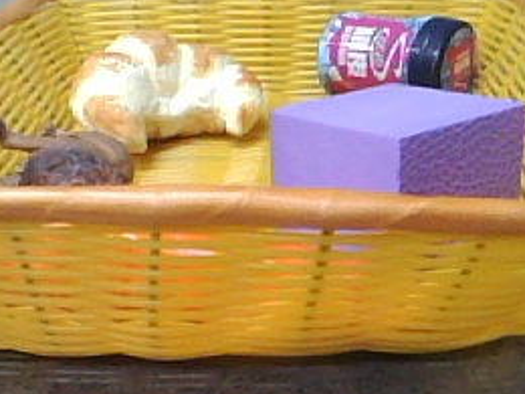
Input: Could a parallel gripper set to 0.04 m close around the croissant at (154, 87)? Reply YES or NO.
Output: NO
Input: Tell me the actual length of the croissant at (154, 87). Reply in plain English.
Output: 0.094 m, roughly.
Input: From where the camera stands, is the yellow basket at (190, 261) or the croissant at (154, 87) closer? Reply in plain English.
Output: The yellow basket, it seems.
